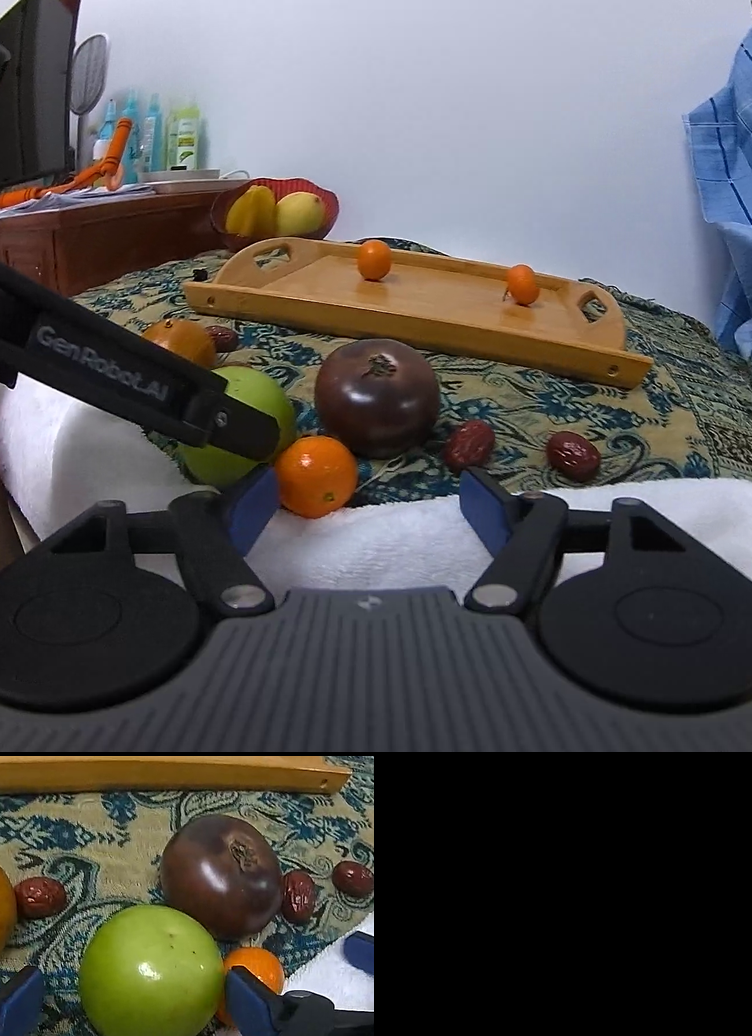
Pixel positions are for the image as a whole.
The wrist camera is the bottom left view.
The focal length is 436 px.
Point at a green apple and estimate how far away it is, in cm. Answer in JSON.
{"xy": [150, 979], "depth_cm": 13.6}
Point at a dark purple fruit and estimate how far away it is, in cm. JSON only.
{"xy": [221, 874], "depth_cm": 20.1}
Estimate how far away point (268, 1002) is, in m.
0.108
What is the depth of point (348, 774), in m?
0.345
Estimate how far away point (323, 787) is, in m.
0.346
